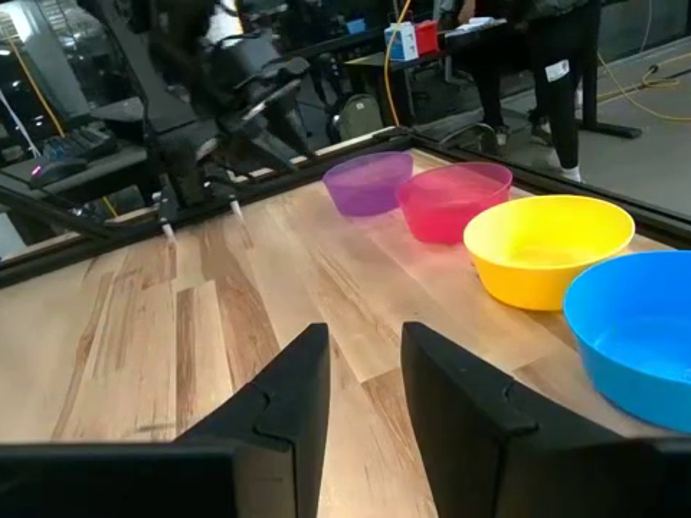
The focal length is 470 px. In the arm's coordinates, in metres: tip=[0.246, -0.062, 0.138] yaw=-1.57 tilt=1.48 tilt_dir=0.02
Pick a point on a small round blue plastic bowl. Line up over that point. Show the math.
Small round blue plastic bowl: pixel (671, 311)
Where the gripper would land: below the picture
Gap right in the picture ~ 0.181 m
Gap up in the picture ~ 0.168 m
Picture right, in the arm's axes = (cos(yaw), sin(yaw)) = (cos(-1.57), sin(-1.57)) = (0.001, -1.000)
Picture up, in the arm's axes = (-sin(yaw), cos(yaw)) = (1.000, 0.001)
Move = gap right * picture right + gap up * picture up = 0.181 * (0.001, -1.000) + 0.168 * (1.000, 0.001) = (0.168, -0.181) m
Target = tip + move = (0.246, -0.062) + (0.168, -0.181) = (0.414, -0.243) m
Distance to move = sqrt(0.168**2 + (-0.181)**2) = 0.247 m
Lined up to begin with (within 0.02 m)? 0.247 >= 0.02, so no
